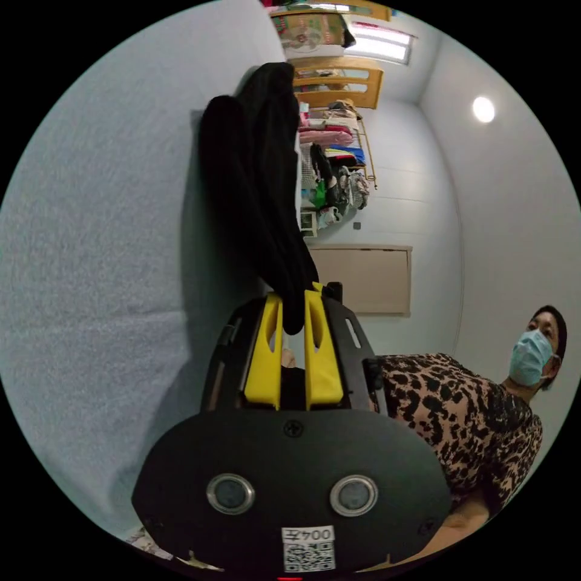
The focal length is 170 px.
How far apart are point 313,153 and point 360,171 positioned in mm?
859

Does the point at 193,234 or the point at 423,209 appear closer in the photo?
the point at 193,234

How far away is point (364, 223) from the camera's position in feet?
7.064

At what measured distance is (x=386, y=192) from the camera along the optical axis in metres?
2.014

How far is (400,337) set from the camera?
7.335 ft

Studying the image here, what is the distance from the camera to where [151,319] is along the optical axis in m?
0.106

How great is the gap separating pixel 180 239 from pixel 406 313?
272.0 cm

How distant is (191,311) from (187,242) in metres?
0.067

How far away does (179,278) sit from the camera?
135mm

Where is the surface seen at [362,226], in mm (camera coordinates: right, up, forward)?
(987, 986, 2163)

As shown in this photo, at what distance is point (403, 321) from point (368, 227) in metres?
1.457

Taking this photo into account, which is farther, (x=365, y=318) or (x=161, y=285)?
(x=365, y=318)

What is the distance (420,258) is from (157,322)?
9.159 ft

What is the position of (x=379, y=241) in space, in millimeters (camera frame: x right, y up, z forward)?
(1212, 765, 2143)

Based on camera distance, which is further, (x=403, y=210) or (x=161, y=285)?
(x=403, y=210)

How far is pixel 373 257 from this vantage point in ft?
7.141

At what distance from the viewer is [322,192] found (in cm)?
172.3

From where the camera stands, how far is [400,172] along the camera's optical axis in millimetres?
1906

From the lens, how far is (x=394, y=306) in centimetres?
219.3

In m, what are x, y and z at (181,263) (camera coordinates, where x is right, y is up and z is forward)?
(-0.101, 0.030, 0.136)

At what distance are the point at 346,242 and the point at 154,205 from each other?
241.4cm
